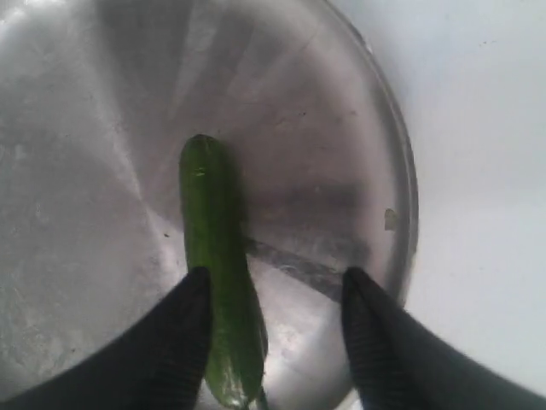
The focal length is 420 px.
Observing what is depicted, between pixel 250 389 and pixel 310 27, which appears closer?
pixel 250 389

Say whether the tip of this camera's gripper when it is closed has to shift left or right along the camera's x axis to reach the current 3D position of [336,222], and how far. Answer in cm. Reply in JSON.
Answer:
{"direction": "right", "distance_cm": 2.9}

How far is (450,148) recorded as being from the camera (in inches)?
7.44

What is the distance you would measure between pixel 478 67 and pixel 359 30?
55 millimetres

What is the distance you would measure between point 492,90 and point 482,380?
0.155 metres

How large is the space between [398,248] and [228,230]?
0.077 m

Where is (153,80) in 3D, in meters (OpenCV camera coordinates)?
(-0.059, -0.052, 0.210)

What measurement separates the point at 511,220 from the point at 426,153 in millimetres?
46

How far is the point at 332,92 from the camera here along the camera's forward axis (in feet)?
0.645

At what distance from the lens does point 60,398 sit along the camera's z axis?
0.200ft

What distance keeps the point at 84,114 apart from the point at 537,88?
0.213 meters

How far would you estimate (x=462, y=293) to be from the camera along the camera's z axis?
0.184 metres

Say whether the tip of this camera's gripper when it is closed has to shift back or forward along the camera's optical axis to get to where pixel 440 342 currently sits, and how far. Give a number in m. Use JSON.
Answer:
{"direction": "back", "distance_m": 0.042}

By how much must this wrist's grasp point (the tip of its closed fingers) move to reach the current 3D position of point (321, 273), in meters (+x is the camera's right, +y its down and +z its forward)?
(0.021, 0.009, 0.075)

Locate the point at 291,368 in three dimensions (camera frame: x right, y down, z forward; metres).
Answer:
(0.009, 0.083, 0.194)

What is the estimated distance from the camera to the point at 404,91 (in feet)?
0.633

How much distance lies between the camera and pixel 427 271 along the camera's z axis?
0.615ft

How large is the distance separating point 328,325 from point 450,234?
0.224 ft

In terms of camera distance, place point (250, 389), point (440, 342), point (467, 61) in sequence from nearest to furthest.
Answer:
point (440, 342), point (250, 389), point (467, 61)

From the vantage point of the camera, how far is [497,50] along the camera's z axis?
18.8 cm

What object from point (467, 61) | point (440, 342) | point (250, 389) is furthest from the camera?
point (467, 61)

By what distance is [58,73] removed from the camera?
0.709ft

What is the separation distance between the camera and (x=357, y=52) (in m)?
0.196

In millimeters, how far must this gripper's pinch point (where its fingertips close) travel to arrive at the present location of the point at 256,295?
78

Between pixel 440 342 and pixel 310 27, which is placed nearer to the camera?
pixel 440 342

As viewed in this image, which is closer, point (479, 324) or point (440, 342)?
point (440, 342)

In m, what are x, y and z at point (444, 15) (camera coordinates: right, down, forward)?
(0.078, -0.077, 0.192)
